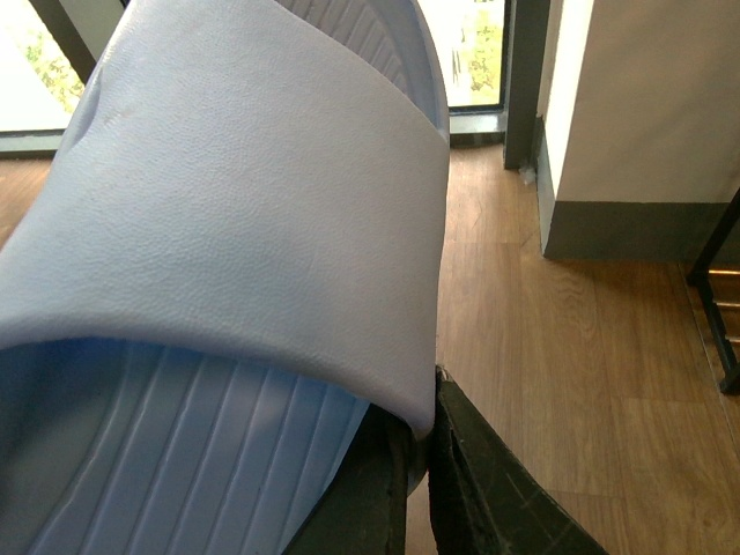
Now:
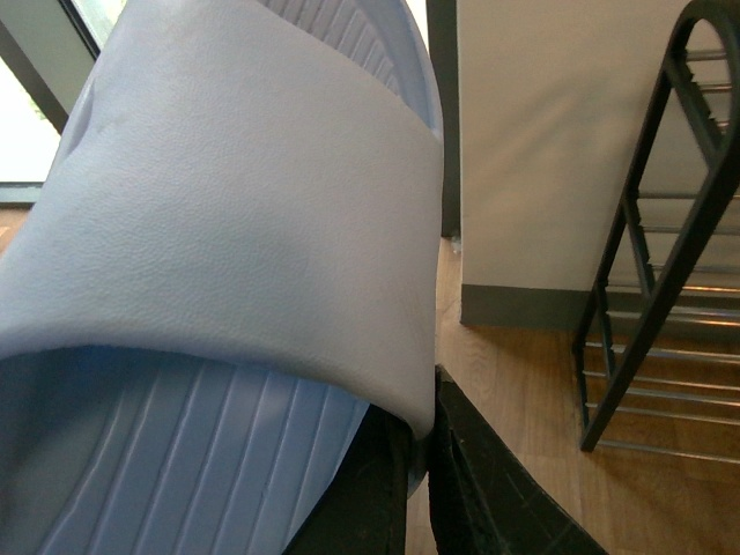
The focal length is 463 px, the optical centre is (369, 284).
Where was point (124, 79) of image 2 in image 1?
moved
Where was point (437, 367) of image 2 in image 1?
on the gripper
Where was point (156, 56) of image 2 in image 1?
moved
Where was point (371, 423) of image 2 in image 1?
on the gripper
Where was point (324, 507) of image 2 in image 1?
on the gripper
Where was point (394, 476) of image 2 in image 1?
on the gripper
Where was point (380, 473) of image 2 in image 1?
on the gripper
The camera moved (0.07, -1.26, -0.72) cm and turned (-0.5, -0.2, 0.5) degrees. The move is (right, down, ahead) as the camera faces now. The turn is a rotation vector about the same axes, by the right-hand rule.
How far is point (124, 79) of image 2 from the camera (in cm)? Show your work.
Same point in image 1: it moved, so can't triangulate
Depth ≈ 7.5 cm
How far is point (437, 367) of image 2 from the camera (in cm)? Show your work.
Same point in image 1: it moves with the camera, so can't triangulate
Depth ≈ 9.3 cm
